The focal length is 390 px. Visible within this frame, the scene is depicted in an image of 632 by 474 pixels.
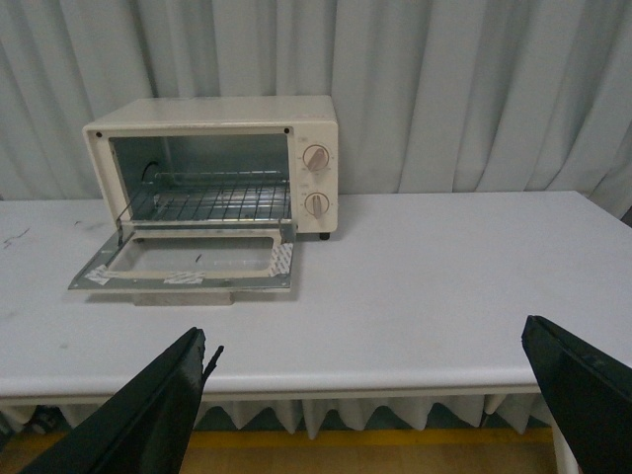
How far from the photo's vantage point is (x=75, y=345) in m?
0.461

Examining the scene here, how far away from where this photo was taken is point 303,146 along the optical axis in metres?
0.566

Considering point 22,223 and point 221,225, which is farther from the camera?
point 22,223

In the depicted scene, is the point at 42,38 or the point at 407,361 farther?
the point at 42,38

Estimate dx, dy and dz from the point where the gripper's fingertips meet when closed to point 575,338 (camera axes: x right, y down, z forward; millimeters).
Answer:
(50, -1, -13)

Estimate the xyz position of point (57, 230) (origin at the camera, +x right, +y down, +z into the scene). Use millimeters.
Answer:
(-474, -21, 714)

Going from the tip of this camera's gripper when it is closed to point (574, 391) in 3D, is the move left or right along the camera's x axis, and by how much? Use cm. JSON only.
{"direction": "right", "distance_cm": 4.7}

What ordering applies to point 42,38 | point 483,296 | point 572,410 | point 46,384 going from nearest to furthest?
point 572,410 → point 46,384 → point 483,296 → point 42,38

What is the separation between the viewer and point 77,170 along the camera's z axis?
2.547ft

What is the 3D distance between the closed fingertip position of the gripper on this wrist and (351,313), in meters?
0.419

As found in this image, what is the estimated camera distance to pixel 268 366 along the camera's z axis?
0.436 metres

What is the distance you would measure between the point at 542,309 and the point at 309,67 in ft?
1.709

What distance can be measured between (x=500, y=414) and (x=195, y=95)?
975 mm

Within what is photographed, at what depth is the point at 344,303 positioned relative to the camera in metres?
0.528

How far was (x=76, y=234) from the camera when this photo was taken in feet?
2.299

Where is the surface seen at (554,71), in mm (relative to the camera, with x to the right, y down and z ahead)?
(409, -293, 670)

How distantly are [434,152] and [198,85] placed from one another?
0.450 m

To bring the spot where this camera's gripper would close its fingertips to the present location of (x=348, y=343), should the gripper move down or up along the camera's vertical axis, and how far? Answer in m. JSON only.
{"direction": "down", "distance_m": 0.098}

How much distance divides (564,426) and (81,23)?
791mm

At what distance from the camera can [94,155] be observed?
0.554 meters

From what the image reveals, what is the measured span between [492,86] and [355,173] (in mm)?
290

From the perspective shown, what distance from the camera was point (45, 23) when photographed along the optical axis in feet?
2.068

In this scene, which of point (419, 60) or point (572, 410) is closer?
point (572, 410)

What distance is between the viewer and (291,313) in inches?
20.18

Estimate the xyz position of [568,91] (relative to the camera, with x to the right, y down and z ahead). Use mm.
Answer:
(458, -274, 708)

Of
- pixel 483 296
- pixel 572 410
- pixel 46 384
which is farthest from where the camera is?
pixel 483 296

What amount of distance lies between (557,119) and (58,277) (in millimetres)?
897
